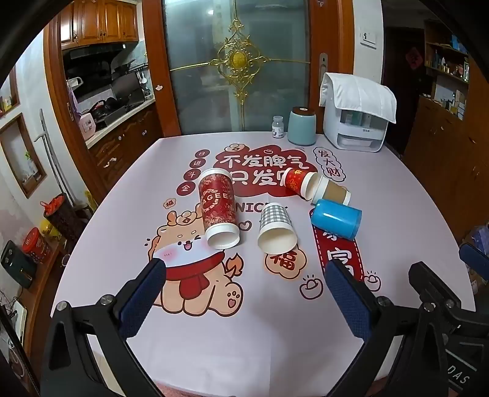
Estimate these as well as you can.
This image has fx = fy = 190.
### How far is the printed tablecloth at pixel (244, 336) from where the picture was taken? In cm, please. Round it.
24 cm.

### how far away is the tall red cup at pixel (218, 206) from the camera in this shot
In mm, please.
354 mm.

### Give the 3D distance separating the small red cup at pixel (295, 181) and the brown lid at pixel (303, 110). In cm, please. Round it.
35 cm.

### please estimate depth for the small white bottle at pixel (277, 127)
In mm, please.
691 mm.

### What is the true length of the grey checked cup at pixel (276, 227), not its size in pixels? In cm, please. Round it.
10 cm.

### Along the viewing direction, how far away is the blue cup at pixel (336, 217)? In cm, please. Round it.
34 cm.

